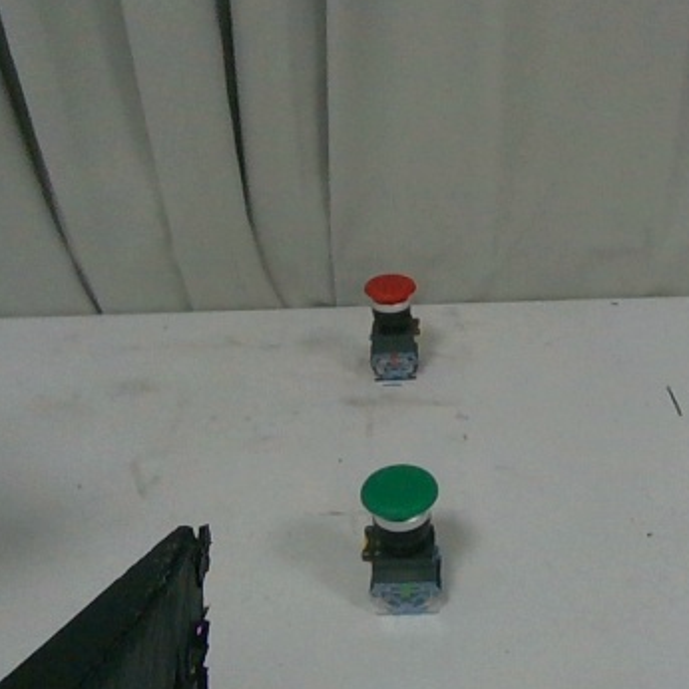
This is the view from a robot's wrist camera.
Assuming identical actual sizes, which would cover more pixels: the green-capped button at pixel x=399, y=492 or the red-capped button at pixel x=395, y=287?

The green-capped button.

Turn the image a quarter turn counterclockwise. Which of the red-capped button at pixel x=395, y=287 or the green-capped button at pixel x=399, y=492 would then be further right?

The green-capped button.

